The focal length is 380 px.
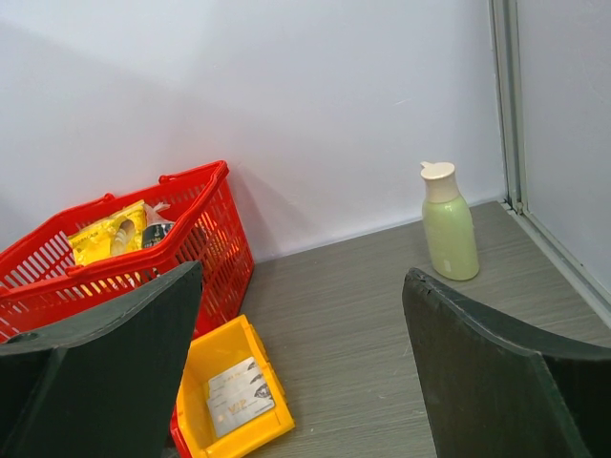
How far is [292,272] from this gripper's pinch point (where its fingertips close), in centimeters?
60.3

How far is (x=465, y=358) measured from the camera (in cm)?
9.1

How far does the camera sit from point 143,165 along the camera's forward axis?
77.2 cm

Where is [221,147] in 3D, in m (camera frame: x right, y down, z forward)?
(-0.170, -0.161, 0.741)

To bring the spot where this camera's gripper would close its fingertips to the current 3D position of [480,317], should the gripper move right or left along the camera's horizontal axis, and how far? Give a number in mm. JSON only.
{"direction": "right", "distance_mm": 46}

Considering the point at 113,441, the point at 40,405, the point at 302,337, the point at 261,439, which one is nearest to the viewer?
the point at 40,405

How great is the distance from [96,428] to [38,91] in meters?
0.84

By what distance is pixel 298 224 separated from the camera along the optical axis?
32.05 inches

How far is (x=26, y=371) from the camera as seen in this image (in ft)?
0.19

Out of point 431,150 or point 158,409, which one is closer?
point 158,409

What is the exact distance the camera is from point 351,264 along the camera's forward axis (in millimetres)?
705

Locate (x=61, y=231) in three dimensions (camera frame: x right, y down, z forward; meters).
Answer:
(-0.544, 0.006, 0.821)

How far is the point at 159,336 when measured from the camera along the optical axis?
0.11 m

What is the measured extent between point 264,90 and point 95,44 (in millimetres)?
311

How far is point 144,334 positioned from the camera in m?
0.10

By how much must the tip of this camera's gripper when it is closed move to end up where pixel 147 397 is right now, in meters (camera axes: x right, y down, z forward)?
(-0.041, 0.028, -0.049)

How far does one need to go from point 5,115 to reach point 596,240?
1046mm

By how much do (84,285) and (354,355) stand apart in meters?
0.40

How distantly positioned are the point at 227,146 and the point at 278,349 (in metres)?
0.40

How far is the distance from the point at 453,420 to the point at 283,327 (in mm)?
543

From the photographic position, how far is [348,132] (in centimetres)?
70.8

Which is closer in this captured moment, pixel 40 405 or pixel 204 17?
pixel 40 405

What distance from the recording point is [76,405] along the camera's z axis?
2.75 inches

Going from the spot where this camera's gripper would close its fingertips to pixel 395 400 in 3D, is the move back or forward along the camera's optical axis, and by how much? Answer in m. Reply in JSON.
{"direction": "forward", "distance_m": 0.300}

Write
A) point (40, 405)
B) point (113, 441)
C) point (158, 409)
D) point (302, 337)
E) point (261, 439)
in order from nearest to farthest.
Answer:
1. point (40, 405)
2. point (113, 441)
3. point (158, 409)
4. point (261, 439)
5. point (302, 337)

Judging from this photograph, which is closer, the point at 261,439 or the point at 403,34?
the point at 261,439

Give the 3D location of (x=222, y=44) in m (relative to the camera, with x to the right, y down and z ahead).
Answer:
(-0.147, -0.322, 0.648)
